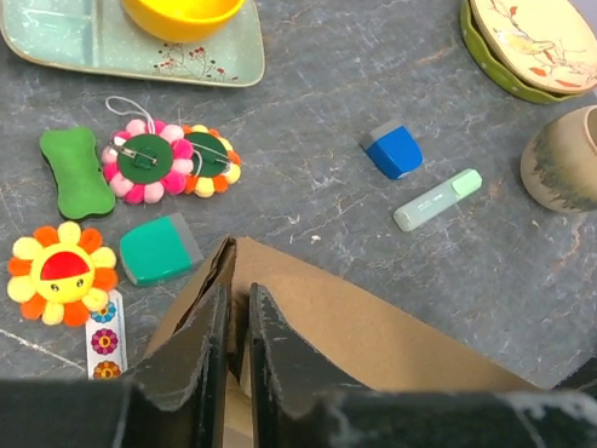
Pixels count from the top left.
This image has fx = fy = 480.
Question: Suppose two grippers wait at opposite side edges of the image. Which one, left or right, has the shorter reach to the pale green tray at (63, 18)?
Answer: Left

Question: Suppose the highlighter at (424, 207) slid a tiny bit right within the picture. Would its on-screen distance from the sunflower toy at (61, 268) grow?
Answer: Yes

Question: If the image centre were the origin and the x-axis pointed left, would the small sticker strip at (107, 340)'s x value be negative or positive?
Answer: Positive

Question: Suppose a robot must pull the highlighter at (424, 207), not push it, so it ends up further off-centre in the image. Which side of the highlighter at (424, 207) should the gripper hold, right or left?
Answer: Right

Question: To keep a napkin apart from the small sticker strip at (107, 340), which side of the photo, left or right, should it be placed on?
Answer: Right

